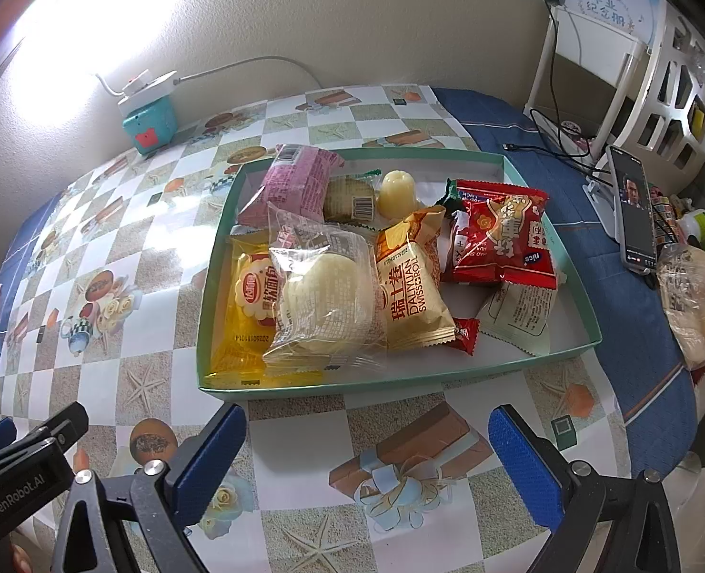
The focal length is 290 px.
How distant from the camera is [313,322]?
0.14 meters

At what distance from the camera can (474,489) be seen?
138 mm

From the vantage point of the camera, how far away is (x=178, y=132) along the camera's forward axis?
423 millimetres

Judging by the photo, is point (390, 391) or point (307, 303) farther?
point (390, 391)

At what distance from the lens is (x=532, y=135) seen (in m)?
0.39

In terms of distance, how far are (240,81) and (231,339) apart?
1.602 feet

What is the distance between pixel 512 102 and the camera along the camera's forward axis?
19.60 inches

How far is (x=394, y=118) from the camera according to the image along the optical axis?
380 mm

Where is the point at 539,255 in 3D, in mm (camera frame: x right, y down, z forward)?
(122, -23, 164)

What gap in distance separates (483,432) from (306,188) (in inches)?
8.20

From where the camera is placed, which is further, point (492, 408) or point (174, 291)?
point (174, 291)

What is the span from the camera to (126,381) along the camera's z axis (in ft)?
0.61

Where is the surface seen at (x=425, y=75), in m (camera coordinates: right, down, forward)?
(0.134, -0.420, 0.453)

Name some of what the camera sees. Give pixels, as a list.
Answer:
- white plastic shelf (664, 84)
- black phone (634, 211)

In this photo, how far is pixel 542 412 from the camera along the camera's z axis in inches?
6.50

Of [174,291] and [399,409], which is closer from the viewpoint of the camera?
[399,409]

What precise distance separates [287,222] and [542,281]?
165 millimetres
